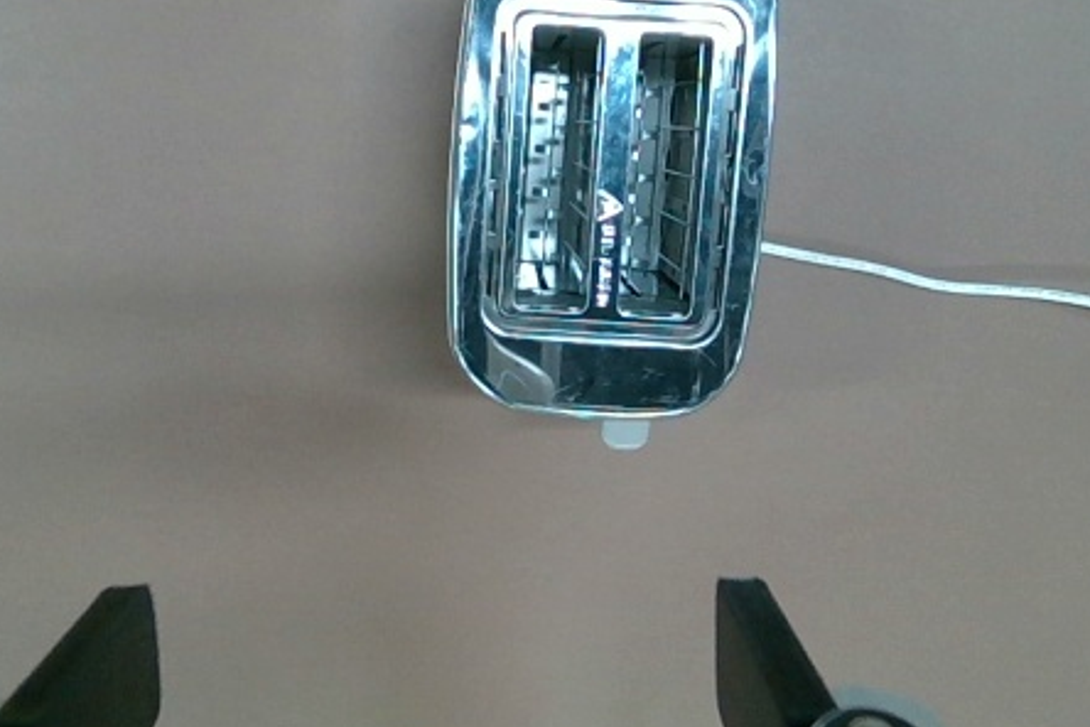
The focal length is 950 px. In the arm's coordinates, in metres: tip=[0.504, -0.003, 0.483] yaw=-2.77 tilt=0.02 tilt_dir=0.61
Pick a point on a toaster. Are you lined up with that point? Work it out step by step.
Toaster: pixel (610, 143)
Going straight down, the gripper lands at: (484, 297)
Gap right in the image ≈ 0.061 m
Gap up in the image ≈ 0.075 m
Image right, in the arm's axes = (cos(yaw), sin(yaw)) = (cos(-2.77), sin(-2.77)) = (-0.932, -0.363)
Image up, in the arm's axes = (-sin(yaw), cos(yaw)) = (0.363, -0.932)
Move = gap right · image right + gap up · image up = 0.061 · (-0.932, -0.363) + 0.075 · (0.363, -0.932) = (-0.030, -0.092) m
New position = tip + move = (0.504, -0.003) + (-0.030, -0.092) = (0.474, -0.095) m
Distance to move = √((-0.030)² + (-0.092)²) = 0.097 m
Lined up (within 0.02 m)? 0.097 ≥ 0.02, so no
